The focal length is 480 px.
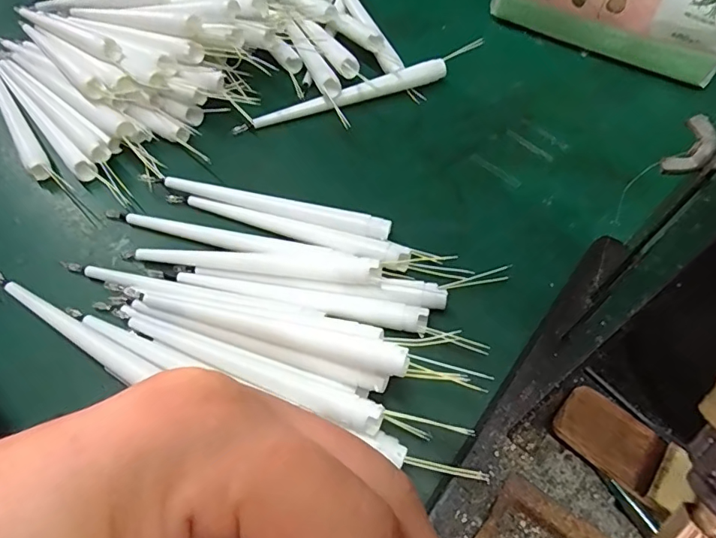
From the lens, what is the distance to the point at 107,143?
25.2 centimetres

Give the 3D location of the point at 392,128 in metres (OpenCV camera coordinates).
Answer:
(0.019, -0.078, 0.270)

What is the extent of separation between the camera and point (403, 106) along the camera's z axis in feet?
0.916

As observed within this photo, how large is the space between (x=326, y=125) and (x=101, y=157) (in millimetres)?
118

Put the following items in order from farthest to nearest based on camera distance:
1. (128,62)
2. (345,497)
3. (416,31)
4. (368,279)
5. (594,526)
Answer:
(416,31) → (128,62) → (368,279) → (594,526) → (345,497)

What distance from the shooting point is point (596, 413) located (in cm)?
17.4

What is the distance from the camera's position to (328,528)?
8.3 cm

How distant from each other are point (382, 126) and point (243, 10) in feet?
0.309

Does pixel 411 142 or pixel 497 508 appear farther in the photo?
pixel 411 142

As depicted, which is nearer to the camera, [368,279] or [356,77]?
[368,279]

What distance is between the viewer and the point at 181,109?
264 mm

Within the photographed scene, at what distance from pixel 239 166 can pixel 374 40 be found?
10.7 centimetres

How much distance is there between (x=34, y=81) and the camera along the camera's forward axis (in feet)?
0.913

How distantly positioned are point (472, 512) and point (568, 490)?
0.114 ft

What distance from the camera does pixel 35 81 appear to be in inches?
10.98

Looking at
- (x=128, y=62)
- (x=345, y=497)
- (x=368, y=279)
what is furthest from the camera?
(x=128, y=62)

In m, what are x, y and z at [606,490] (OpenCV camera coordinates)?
(0.086, 0.076, 0.167)

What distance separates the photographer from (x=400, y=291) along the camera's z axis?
0.684 ft

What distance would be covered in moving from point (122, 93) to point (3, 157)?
7.7cm

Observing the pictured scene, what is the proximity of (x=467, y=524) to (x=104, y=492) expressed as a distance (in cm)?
12.4

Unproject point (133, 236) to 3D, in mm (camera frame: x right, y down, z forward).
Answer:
(-109, -16, 235)

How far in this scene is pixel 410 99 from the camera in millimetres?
281

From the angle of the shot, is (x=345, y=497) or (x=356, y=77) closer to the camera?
(x=345, y=497)
